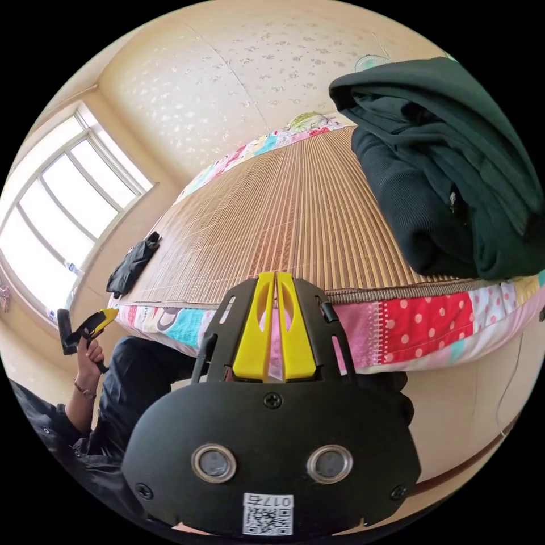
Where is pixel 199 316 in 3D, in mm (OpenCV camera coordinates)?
(-116, 60, 231)

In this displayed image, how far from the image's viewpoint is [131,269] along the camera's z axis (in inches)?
20.57

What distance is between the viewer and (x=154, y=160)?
1.265 metres

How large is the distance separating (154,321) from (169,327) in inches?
3.14

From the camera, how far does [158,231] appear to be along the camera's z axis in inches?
31.01

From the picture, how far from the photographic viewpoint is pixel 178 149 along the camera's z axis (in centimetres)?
121.6

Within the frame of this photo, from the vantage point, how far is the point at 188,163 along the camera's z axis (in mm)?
1372

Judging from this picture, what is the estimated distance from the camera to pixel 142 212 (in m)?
1.263

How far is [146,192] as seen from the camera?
1.327 m

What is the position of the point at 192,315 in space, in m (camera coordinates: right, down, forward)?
(-0.132, 0.061, 0.239)

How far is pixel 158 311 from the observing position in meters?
0.303

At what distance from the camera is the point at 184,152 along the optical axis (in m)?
1.252

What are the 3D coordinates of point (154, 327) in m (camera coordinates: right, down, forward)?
(-0.259, 0.106, 0.283)
